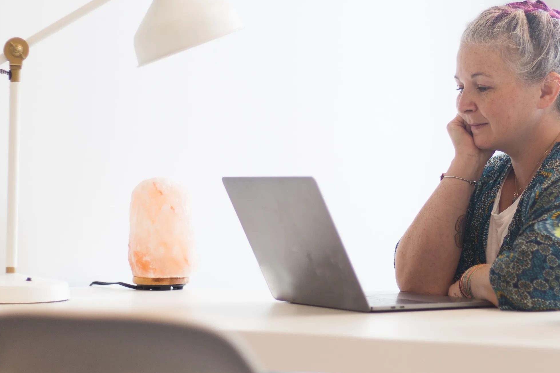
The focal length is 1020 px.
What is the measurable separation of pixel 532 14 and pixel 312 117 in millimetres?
756

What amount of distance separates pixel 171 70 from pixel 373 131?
68 cm

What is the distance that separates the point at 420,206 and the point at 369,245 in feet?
0.86

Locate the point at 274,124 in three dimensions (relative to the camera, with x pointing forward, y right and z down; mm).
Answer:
(2293, -12, -140)

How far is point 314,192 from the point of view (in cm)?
135

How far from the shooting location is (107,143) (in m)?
1.97

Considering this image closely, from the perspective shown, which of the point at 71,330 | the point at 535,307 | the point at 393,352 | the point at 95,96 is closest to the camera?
the point at 71,330

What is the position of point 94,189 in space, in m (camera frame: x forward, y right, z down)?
(1.95, -0.34, 0.01)

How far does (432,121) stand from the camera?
9.12 feet

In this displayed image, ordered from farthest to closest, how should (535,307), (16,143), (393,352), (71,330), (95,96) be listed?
(95,96) > (16,143) > (535,307) > (393,352) > (71,330)

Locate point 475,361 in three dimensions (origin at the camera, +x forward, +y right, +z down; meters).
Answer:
(1.04, 0.20, 0.18)

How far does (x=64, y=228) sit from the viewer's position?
1.90 m

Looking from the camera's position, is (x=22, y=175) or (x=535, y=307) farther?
(x=22, y=175)

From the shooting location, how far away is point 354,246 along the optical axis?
8.25 feet

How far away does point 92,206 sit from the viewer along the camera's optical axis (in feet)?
6.39

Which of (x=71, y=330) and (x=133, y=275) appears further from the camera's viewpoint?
(x=133, y=275)

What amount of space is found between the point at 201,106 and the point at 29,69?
1.36ft

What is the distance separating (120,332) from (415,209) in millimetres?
2058

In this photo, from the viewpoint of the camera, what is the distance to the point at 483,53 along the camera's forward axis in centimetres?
174

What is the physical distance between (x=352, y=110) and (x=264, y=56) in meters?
0.33

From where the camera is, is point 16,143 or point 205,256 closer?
point 16,143

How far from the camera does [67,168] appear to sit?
1.90 meters

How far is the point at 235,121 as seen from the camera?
221 cm
